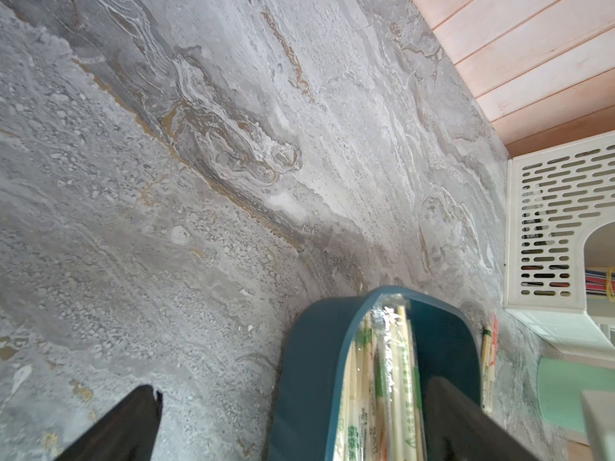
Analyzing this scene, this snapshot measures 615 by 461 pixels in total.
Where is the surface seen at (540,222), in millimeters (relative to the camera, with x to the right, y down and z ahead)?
(350, -11, 446)

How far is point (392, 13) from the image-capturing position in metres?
0.33

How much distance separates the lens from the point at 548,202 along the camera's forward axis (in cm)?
44.9

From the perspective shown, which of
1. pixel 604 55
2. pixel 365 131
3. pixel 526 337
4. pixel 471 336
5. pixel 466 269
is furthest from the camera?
pixel 526 337

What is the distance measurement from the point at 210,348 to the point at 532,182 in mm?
542

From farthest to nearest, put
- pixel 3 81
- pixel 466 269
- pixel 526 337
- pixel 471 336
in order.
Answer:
pixel 526 337, pixel 466 269, pixel 471 336, pixel 3 81

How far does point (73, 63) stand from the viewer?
13.2cm

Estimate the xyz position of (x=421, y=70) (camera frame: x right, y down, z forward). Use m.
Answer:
(0.138, -0.183, 0.356)

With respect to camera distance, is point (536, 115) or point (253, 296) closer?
point (253, 296)

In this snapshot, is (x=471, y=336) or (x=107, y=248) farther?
(x=471, y=336)

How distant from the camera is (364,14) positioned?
29.1 cm

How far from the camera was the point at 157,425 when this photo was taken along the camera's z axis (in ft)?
0.30

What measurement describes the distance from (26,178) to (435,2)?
1.594 ft

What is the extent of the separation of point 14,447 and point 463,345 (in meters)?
0.27

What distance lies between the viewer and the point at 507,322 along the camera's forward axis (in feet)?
1.45

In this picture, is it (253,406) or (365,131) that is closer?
(253,406)

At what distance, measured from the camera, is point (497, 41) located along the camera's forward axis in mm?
420

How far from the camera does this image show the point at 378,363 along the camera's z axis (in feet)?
0.69

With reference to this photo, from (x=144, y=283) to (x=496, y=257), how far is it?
18.75 inches

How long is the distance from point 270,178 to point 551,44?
46.7cm

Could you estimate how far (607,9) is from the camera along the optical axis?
0.37m

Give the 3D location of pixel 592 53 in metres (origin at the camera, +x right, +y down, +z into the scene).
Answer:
(0.385, -0.226, 0.410)

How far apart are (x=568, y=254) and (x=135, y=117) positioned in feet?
1.73
